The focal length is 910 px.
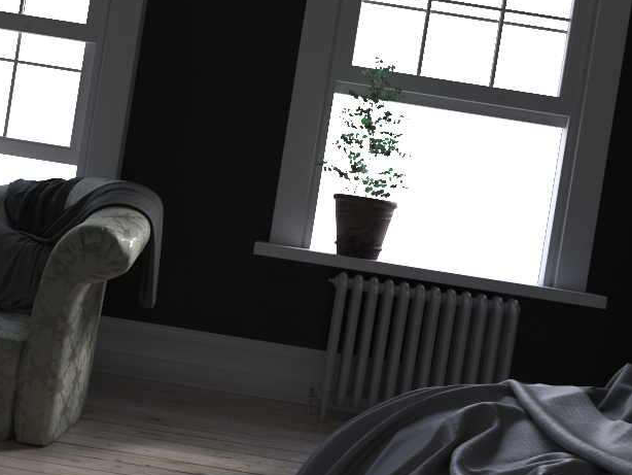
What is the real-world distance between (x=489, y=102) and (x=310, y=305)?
158 cm

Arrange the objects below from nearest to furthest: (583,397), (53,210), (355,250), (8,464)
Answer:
(583,397)
(8,464)
(53,210)
(355,250)

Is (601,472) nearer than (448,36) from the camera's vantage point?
Yes

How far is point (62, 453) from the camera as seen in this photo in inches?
146

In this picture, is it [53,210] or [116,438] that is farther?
[53,210]

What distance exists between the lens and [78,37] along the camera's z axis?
5222mm

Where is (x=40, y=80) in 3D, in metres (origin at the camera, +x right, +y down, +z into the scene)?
(-1.62, -0.92, 5.31)

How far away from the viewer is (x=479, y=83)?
532 cm

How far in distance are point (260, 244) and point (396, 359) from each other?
98 centimetres

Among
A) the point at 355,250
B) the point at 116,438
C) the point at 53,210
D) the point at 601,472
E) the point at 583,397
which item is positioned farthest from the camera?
the point at 355,250

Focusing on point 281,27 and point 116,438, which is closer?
point 116,438

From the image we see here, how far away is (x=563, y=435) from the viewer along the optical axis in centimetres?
217

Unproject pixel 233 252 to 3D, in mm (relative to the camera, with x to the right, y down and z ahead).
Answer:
(-491, 91, 5395)

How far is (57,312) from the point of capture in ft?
12.2

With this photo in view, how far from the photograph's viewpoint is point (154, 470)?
12.1 ft

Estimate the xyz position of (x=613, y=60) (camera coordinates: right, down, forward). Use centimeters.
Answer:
(171, -102, 528)

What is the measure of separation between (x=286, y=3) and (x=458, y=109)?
3.90ft

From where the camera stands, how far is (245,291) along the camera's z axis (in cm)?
540

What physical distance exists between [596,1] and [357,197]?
5.95 ft

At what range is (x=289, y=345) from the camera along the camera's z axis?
542 centimetres

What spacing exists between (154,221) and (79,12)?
1.80 metres

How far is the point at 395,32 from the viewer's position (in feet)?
17.4

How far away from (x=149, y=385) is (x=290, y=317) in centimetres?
91
